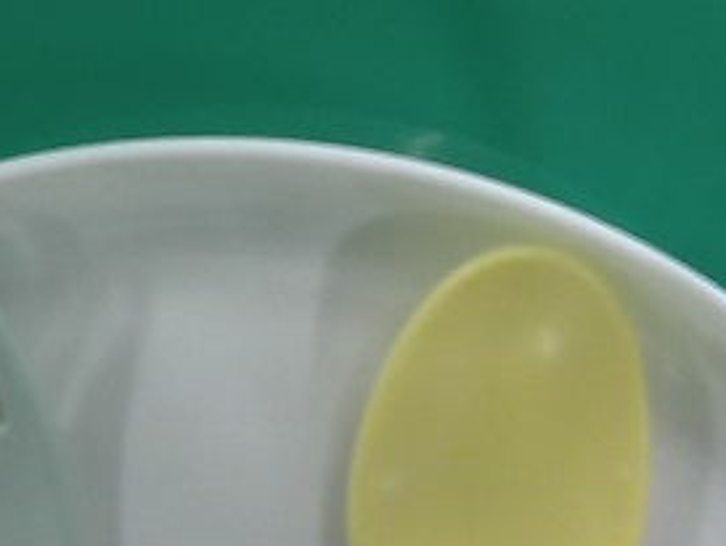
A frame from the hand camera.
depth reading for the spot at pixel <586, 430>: 5.8 inches
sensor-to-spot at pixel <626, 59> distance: 5.6 inches
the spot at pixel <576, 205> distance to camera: 5.8 inches
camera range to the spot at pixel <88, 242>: 5.5 inches
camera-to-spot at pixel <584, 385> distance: 5.7 inches
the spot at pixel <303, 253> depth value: 5.6 inches
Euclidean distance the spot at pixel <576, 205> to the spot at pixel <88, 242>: 2.3 inches
